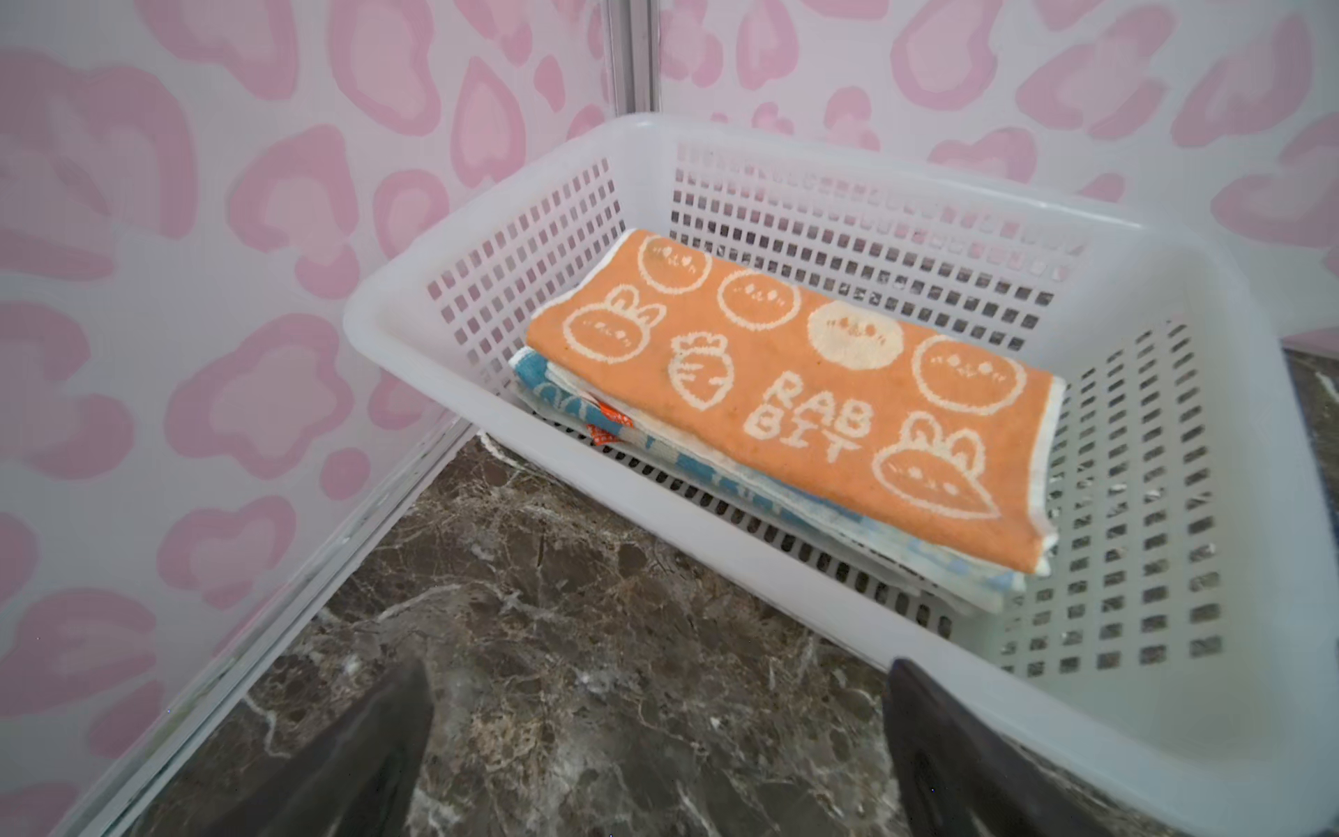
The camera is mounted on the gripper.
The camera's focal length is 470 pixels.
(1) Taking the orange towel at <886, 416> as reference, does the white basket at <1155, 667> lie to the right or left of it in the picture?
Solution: Right.
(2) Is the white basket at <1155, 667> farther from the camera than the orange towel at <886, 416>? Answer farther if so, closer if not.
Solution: Closer.
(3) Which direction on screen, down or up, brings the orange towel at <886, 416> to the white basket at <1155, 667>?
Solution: Down.
